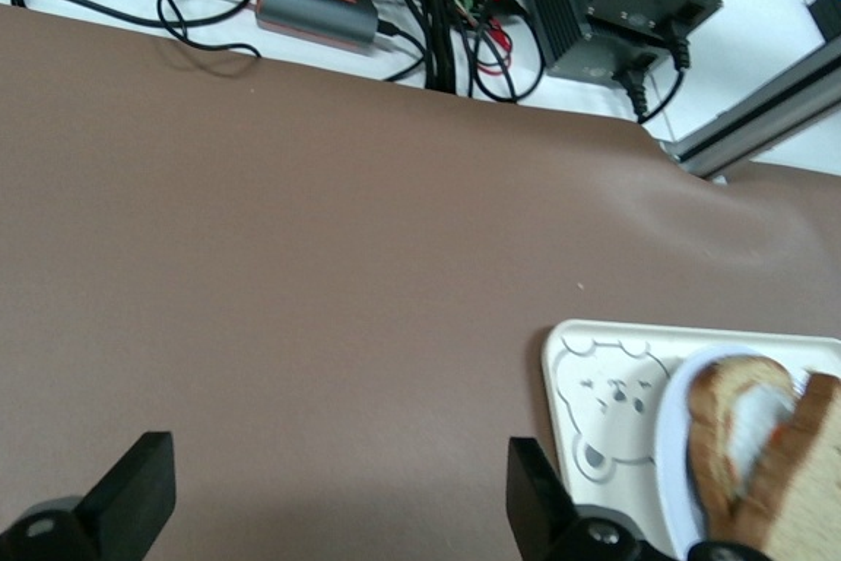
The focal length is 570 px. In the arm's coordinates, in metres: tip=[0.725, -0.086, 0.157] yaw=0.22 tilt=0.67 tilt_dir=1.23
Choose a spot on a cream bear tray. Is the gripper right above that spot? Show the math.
Cream bear tray: at (605, 370)
Going straight down, the gripper lands at: (244, 500)
Error right in the picture ≈ 0.261 m
Error up in the picture ≈ 0.091 m
Picture right, in the arm's axes = (cos(yaw), sin(yaw)) = (cos(0.22), sin(0.22)) = (0.976, 0.218)
Picture up, in the arm's axes = (-sin(yaw), cos(yaw)) = (-0.218, 0.976)
Move = error right × picture right + error up × picture up = 0.261 × (0.976, 0.218) + 0.091 × (-0.218, 0.976) = (0.235, 0.146) m
New position = tip + move = (0.725, -0.086) + (0.235, 0.146) = (0.960, 0.060) m
Distance to move = √(0.235² + 0.146²) = 0.277 m
Lined up (within 0.02 m)? 0.277 ≥ 0.02, so no
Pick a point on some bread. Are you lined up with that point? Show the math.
Bread: at (787, 517)
Going straight down, the gripper lands at: (244, 500)
Error right in the picture ≈ 0.325 m
Error up in the picture ≈ -0.012 m
Picture right, in the arm's axes = (cos(yaw), sin(yaw)) = (cos(0.22), sin(0.22)) = (0.976, 0.218)
Picture up, in the arm's axes = (-sin(yaw), cos(yaw)) = (-0.218, 0.976)
Move = error right × picture right + error up × picture up = 0.325 × (0.976, 0.218) + (-0.012) × (-0.218, 0.976) = (0.320, 0.059) m
New position = tip + move = (0.725, -0.086) + (0.320, 0.059) = (1.045, -0.027) m
Distance to move = √(0.320² + 0.059²) = 0.325 m
Lined up (within 0.02 m)? 0.325 ≥ 0.02, so no
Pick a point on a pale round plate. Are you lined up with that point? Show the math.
Pale round plate: at (684, 517)
Going straight down, the gripper lands at: (244, 500)
Error right in the picture ≈ 0.291 m
Error up in the picture ≈ -0.011 m
Picture right, in the arm's axes = (cos(yaw), sin(yaw)) = (cos(0.22), sin(0.22)) = (0.976, 0.218)
Picture up, in the arm's axes = (-sin(yaw), cos(yaw)) = (-0.218, 0.976)
Move = error right × picture right + error up × picture up = 0.291 × (0.976, 0.218) + (-0.011) × (-0.218, 0.976) = (0.286, 0.053) m
New position = tip + move = (0.725, -0.086) + (0.286, 0.053) = (1.011, -0.033) m
Distance to move = √(0.286² + 0.053²) = 0.291 m
Lined up (within 0.02 m)? 0.291 ≥ 0.02, so no
